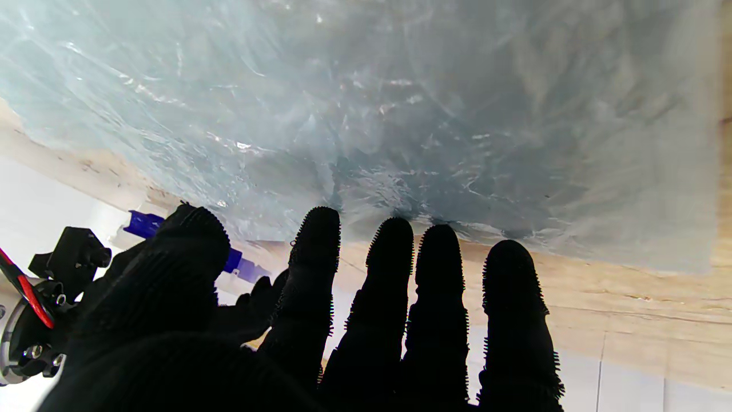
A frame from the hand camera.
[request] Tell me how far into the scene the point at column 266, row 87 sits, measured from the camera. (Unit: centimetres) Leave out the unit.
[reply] 9.5
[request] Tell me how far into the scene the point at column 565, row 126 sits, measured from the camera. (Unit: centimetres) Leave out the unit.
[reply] 7.0
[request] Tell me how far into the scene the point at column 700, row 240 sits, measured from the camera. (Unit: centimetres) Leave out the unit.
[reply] 8.8
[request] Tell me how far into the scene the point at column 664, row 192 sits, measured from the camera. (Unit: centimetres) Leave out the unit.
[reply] 7.6
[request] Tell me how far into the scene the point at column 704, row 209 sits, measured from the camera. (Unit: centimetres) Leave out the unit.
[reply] 7.7
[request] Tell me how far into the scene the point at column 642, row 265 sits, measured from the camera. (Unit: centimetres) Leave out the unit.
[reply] 10.9
